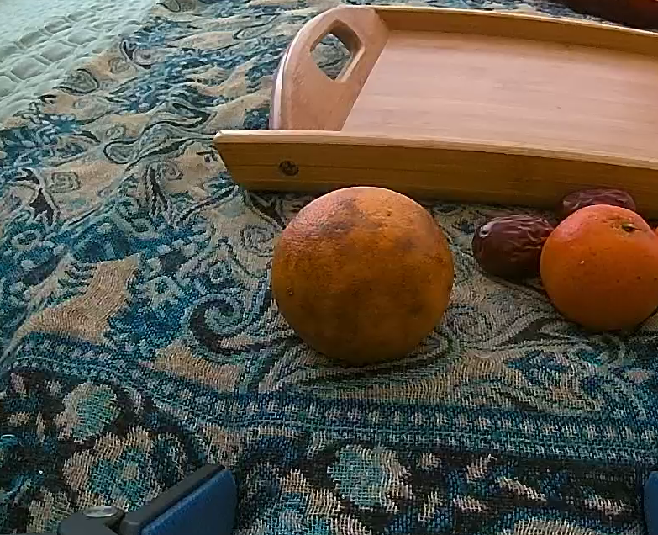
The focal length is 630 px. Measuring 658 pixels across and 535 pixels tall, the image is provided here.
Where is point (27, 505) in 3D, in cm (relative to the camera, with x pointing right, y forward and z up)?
(-8.3, 14.4, -5.9)

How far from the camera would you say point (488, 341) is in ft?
0.59

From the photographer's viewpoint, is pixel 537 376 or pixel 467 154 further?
pixel 467 154

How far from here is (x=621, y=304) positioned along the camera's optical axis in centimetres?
17.1

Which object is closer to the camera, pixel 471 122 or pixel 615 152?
pixel 615 152

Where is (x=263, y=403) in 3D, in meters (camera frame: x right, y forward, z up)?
(-0.019, 0.170, -0.037)

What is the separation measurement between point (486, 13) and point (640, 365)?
13.43 inches

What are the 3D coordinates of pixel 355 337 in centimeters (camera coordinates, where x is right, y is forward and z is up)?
(0.7, 16.5, -1.8)

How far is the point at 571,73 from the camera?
364 mm

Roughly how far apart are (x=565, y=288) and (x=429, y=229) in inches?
1.80

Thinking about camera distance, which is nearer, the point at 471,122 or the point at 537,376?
the point at 537,376

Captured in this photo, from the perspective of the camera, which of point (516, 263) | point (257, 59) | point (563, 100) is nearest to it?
point (516, 263)

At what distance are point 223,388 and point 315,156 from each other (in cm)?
10.8

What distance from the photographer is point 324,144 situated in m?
0.24

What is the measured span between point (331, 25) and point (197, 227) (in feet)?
0.62

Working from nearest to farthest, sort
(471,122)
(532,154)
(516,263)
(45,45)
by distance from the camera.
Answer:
(516,263) → (532,154) → (471,122) → (45,45)

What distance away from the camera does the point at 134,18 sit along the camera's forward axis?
0.61 metres

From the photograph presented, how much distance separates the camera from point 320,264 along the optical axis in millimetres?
163

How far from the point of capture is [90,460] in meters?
0.15

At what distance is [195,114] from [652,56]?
32.6cm

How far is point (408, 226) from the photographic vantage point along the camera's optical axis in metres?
0.17

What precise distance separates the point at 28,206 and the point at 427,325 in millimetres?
199

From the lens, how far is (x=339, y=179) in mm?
251
